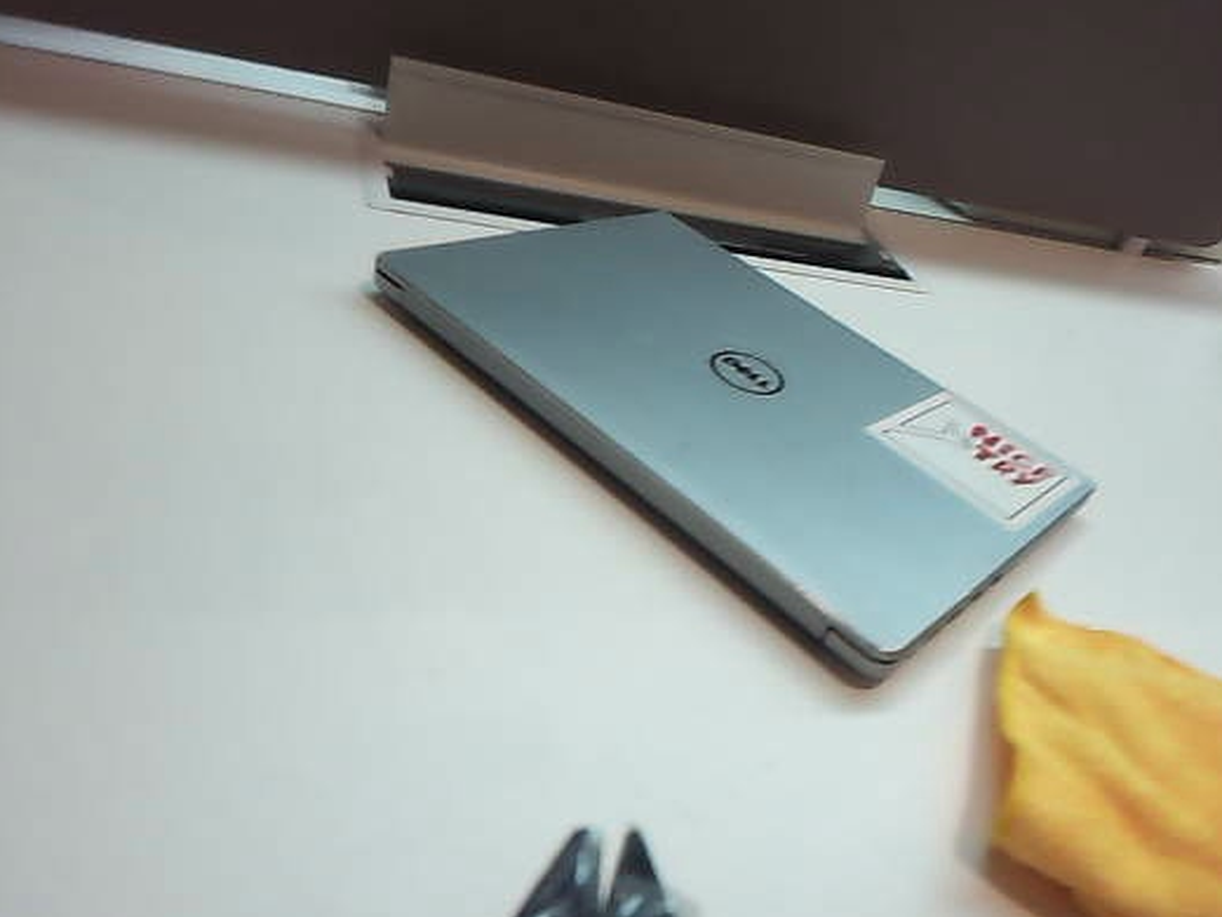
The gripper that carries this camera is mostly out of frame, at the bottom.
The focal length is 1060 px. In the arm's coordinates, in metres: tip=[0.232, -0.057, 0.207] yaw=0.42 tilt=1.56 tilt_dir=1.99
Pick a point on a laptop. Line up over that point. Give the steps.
Laptop: at (715, 407)
Spot straight below the gripper: below the image
Offset right in the image ≈ 0.049 m
Offset up in the image ≈ 0.393 m
Image right, in the arm's axes = (cos(yaw), sin(yaw)) = (cos(0.42), sin(0.42)) = (0.913, 0.408)
Image up, in the arm's axes = (-sin(yaw), cos(yaw)) = (-0.408, 0.913)
Move = offset right * image right + offset up * image up = 0.049 * (0.913, 0.408) + 0.393 * (-0.408, 0.913) = (-0.116, 0.379) m
Target = tip + move = (0.232, -0.057) + (-0.116, 0.379) = (0.116, 0.322) m
Distance to move = sqrt((-0.116)^2 + 0.379^2) = 0.396 m
Already lined up (within 0.02 m)? 0.396 >= 0.02, so no
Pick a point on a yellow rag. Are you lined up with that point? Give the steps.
Yellow rag: at (1197, 798)
Spot straight below the gripper: below the image
Offset right in the image ≈ 0.238 m
Offset up in the image ≈ 0.216 m
Image right, in the arm's axes = (cos(yaw), sin(yaw)) = (cos(0.42), sin(0.42)) = (0.913, 0.408)
Image up, in the arm's axes = (-sin(yaw), cos(yaw)) = (-0.408, 0.913)
Move = offset right * image right + offset up * image up = 0.238 * (0.913, 0.408) + 0.216 * (-0.408, 0.913) = (0.129, 0.294) m
Target = tip + move = (0.232, -0.057) + (0.129, 0.294) = (0.361, 0.237) m
Distance to move = sqrt(0.129^2 + 0.294^2) = 0.321 m
Lined up (within 0.02 m)? 0.321 >= 0.02, so no
